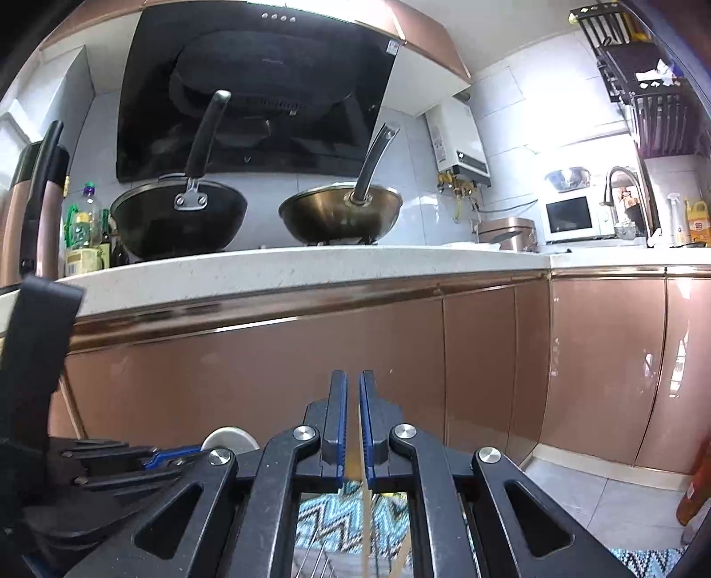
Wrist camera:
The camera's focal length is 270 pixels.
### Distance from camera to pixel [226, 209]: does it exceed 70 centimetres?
no

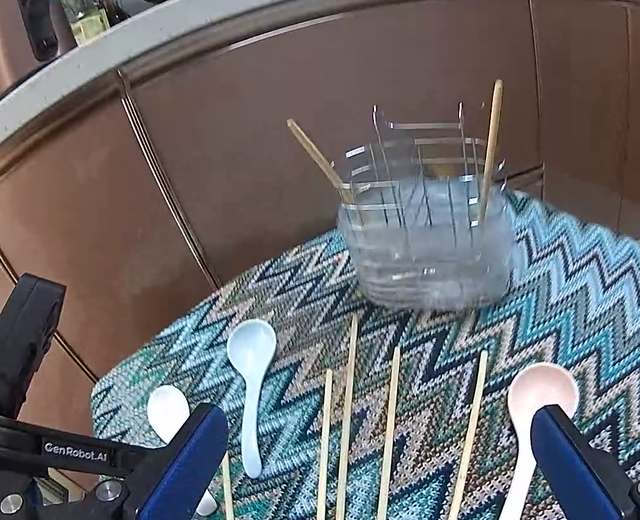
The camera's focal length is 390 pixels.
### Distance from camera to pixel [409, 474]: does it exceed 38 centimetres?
no

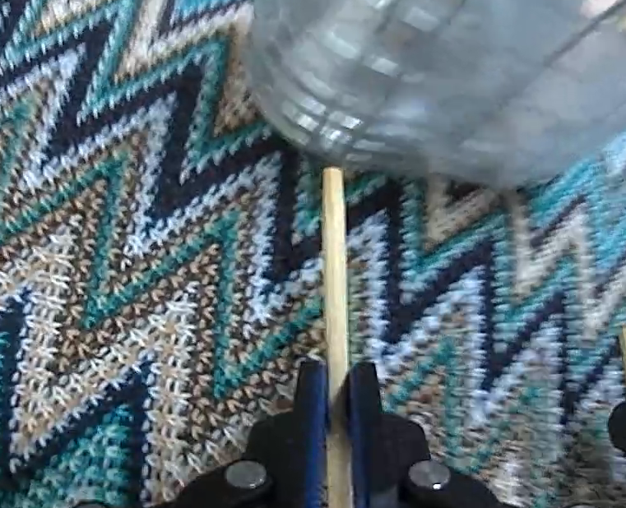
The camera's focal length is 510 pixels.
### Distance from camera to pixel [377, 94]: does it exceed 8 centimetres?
yes

